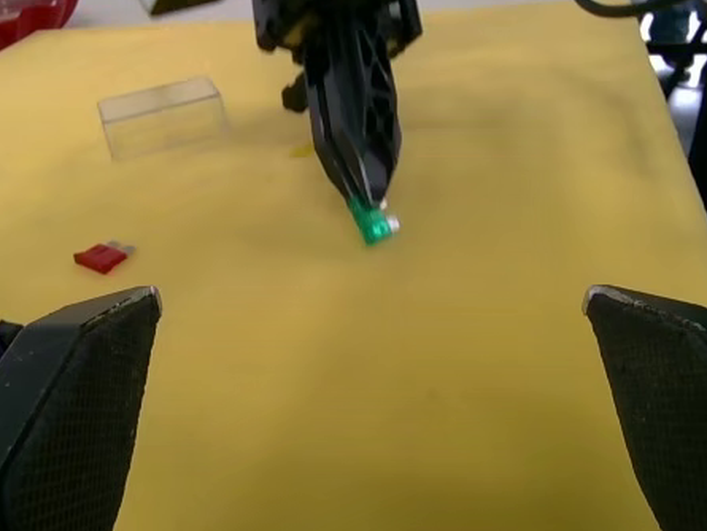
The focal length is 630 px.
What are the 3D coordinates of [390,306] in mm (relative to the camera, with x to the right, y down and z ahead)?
(11, 13, 205)

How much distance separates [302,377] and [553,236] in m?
0.108

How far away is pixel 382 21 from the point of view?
9.83 inches

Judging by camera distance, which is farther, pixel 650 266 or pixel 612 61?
pixel 612 61

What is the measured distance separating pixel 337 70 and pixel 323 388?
129 mm

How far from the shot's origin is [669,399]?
0.083 metres

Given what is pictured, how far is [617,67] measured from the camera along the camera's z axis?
360 millimetres

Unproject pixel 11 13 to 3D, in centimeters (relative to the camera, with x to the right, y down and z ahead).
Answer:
(-35.6, -26.2, 62.0)

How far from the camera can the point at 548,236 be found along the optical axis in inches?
9.08

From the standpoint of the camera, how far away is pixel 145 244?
0.832 ft

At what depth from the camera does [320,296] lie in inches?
8.34

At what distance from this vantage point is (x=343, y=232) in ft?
0.791

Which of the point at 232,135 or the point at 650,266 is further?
the point at 232,135

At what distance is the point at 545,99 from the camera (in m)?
0.333

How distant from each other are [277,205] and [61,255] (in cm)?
9.3

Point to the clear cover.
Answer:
(159,116)

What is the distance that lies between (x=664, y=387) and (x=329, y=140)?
0.188 meters

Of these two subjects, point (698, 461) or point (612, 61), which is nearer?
point (698, 461)
